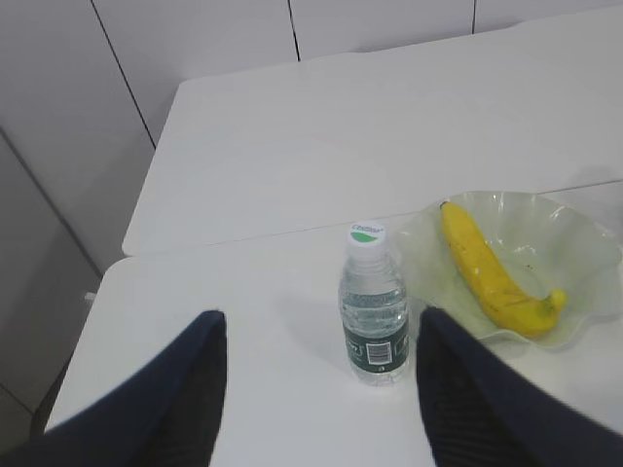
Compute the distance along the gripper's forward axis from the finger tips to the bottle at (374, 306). 23.2 centimetres.
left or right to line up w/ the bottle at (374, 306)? Right.
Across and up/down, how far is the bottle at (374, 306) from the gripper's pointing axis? Right: 4.7 centimetres, then down: 13.3 centimetres.
